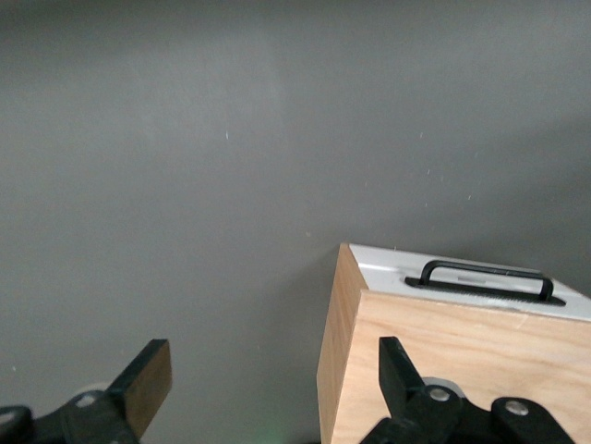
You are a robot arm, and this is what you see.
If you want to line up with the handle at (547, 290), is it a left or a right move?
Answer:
right
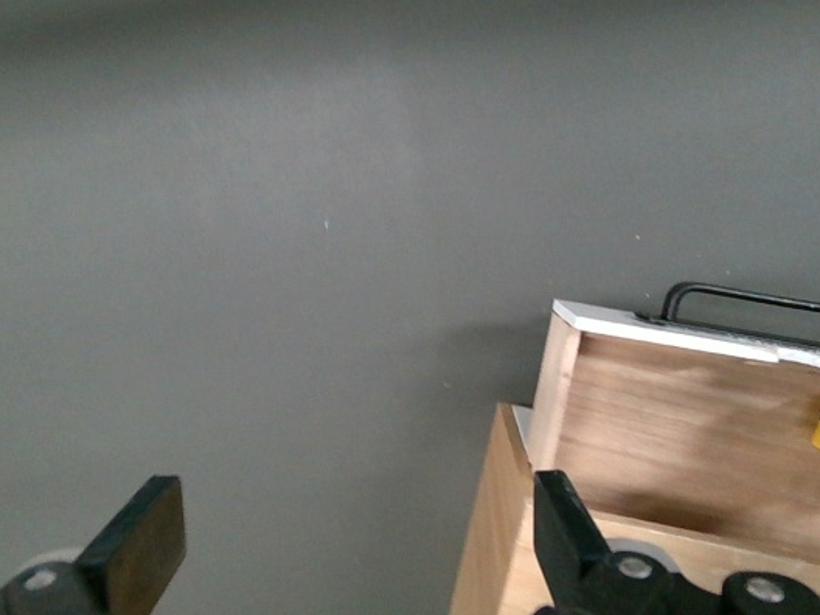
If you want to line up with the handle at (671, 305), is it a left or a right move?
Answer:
right
